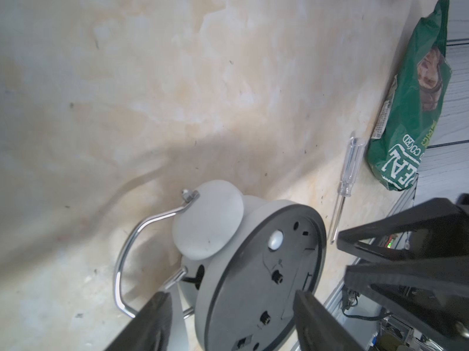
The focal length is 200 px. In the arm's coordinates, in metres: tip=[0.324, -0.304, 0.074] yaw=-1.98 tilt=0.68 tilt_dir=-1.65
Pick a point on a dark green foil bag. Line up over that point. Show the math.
Dark green foil bag: at (411, 110)
Going straight down, the gripper lands at: (220, 289)
Offset right in the picture ~ 0.340 m
Offset up in the picture ~ 0.096 m
Picture right, in the arm's axes = (cos(yaw), sin(yaw)) = (cos(-1.98), sin(-1.98)) = (-0.398, -0.917)
Picture up, in the arm's axes = (-sin(yaw), cos(yaw)) = (0.917, -0.398)
Move = offset right * picture right + offset up * picture up = 0.340 * (-0.398, -0.917) + 0.096 * (0.917, -0.398) = (-0.047, -0.350) m
New position = tip + move = (0.324, -0.304) + (-0.047, -0.350) = (0.277, -0.654) m
Distance to move = sqrt((-0.047)**2 + (-0.350)**2) = 0.353 m
Lined up before moving (within 0.02 m)? 0.353 >= 0.02, so no
